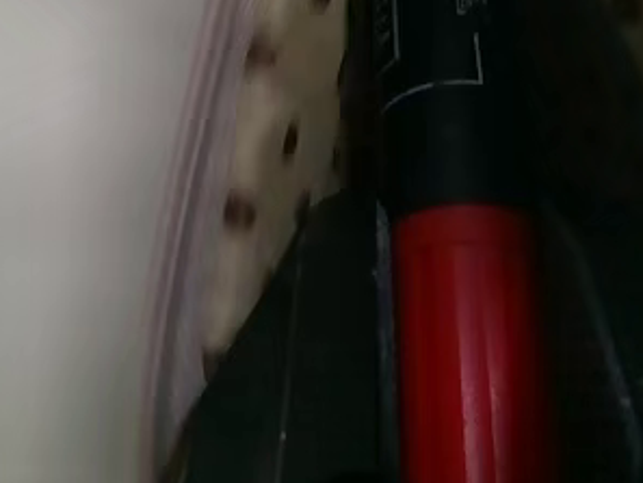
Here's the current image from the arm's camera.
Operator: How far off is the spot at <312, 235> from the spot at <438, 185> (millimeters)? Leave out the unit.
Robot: 13
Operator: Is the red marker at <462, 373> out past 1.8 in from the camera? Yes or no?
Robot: Yes.
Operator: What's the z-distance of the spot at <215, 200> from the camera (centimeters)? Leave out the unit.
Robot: 8.1
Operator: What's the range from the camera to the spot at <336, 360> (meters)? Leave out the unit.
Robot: 0.069
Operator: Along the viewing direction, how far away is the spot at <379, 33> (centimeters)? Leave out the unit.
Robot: 9.4
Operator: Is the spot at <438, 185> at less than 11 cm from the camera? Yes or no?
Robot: Yes.
